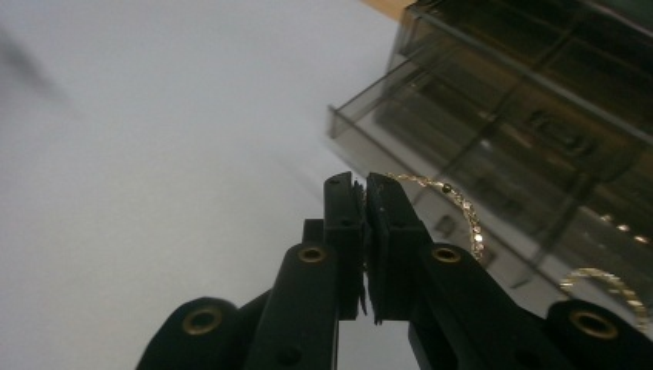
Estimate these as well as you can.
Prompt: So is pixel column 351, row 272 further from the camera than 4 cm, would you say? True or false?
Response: True.

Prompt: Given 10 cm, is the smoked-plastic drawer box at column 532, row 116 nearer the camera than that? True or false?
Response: False.

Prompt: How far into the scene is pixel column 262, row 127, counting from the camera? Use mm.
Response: 284 mm.

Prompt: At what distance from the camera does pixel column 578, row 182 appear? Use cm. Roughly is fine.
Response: 20 cm from the camera.

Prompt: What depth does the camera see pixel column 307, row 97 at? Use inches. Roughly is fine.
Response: 12 in from the camera.

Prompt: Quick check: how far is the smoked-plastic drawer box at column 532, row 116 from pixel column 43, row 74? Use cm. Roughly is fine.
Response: Straight line: 39 cm.

